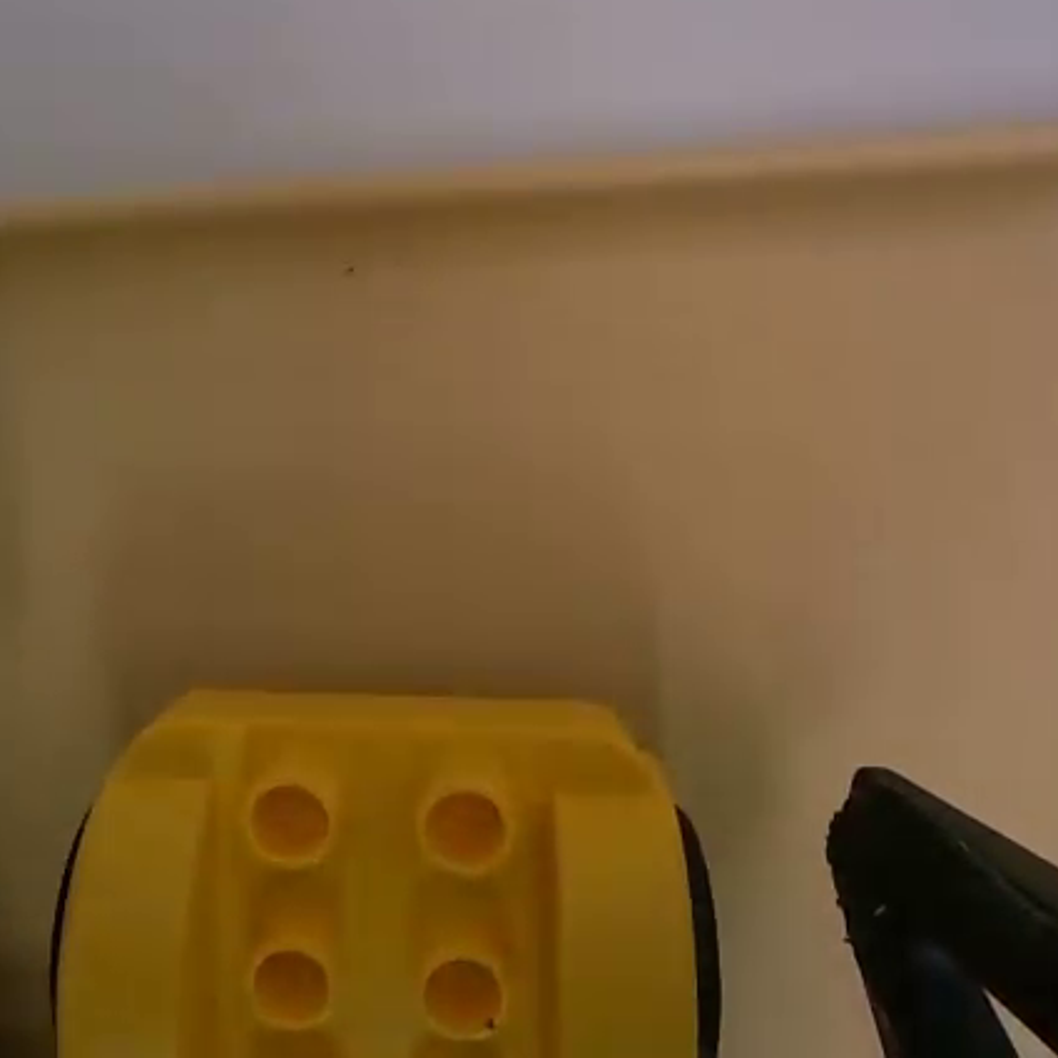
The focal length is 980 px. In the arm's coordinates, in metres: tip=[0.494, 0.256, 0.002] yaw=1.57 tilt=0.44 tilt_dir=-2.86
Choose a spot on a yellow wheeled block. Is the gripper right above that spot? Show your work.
Yellow wheeled block: at (379, 894)
Where the gripper would land: (399, 822)
Offset right in the image ≈ -0.001 m
Offset up in the image ≈ -0.005 m
Image right, in the arm's axes = (cos(yaw), sin(yaw)) = (cos(1.57), sin(1.57)) = (0.001, 1.000)
Image up, in the arm's axes = (-sin(yaw), cos(yaw)) = (-1.000, 0.001)
Move = offset right × image right + offset up × image up = -0.001 × (0.001, 1.000) + (-0.005) × (-1.000, 0.001) = (0.005, -0.001) m
Goal = tip + move = (0.494, 0.256) + (0.005, -0.001) = (0.499, 0.255) m
Length of the move = √(0.005² + (-0.001)²) = 0.005 m
Lined up (within 0.02 m)? 0.005 < 0.02, so yes
